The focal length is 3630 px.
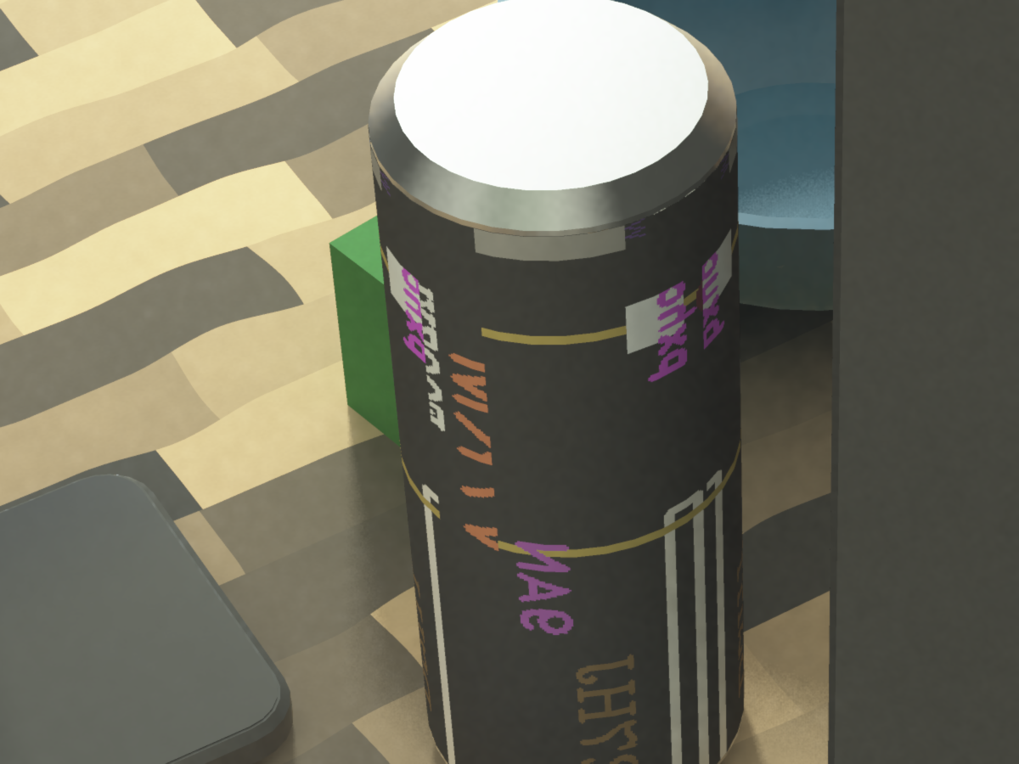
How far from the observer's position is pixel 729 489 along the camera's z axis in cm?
55.8

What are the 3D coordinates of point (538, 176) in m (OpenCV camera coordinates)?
(0.004, -0.029, 0.504)

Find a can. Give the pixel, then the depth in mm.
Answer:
(567, 381), 521 mm

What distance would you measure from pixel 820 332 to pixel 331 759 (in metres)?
0.134

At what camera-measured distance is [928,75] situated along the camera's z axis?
382mm

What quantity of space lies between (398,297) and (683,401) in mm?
45

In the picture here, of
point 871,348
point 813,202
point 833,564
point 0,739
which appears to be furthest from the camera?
point 813,202

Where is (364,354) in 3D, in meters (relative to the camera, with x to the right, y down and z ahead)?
(-0.026, -0.005, 0.653)

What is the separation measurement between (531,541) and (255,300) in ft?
0.529

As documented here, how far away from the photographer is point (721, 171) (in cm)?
51.4

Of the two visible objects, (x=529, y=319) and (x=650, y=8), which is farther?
(x=650, y=8)

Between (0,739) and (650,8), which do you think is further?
(650,8)

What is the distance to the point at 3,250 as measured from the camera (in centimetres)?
70.7

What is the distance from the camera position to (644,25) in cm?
52.9

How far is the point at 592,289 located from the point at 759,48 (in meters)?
0.226

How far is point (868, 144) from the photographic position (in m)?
0.392

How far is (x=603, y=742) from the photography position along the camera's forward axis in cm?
57.4

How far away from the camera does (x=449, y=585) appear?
56.2 cm
